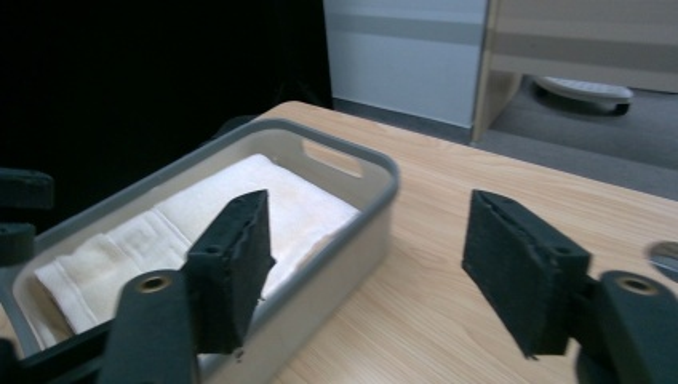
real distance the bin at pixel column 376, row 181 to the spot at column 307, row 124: 26.8 cm.
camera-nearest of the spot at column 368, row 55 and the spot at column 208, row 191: The spot at column 208, row 191.
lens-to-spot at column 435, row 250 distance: 32.2 cm.
